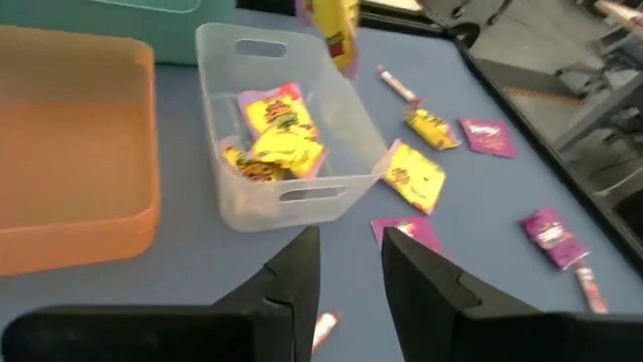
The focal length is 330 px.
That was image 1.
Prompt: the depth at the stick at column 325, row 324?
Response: 9.7 inches

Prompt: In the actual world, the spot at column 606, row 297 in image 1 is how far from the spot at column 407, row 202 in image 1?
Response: 10.2 inches

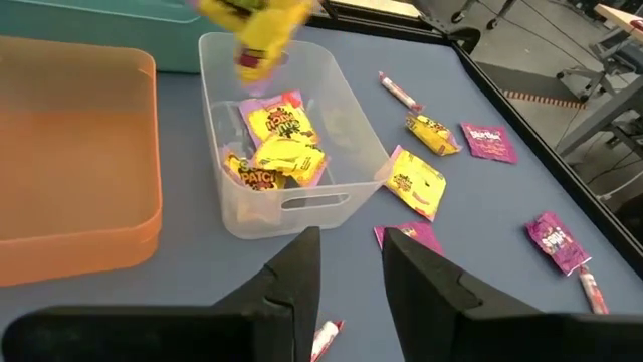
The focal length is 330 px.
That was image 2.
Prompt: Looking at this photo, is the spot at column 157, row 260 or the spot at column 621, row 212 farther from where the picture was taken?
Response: the spot at column 621, row 212

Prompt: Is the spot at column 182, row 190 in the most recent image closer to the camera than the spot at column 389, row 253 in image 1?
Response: no

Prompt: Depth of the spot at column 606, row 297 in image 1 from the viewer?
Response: 14.7 inches

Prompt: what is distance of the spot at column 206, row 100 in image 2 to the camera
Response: 11.4 inches

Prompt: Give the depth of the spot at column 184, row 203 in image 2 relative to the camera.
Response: 11.2 inches

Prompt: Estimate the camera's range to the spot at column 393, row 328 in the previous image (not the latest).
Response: 10.7 inches

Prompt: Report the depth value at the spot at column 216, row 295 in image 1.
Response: 9.6 inches

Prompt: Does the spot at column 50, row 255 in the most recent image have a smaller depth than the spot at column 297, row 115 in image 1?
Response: yes

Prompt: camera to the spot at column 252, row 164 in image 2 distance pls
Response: 11.5 inches

